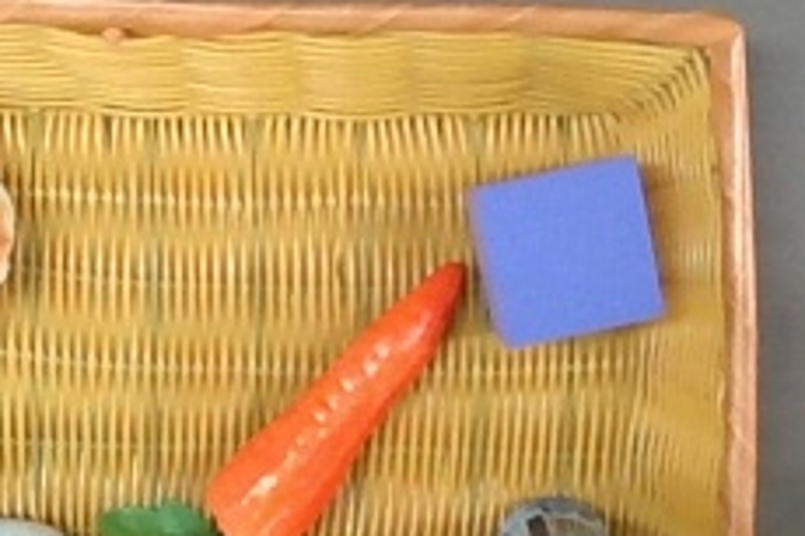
**Question:** Please state where the carrot is relative to the camera as three numbers (x, y, z) in centimeters, using axes x right, y up, z forward.
**Answer:** (-5.7, -6.3, 52.7)

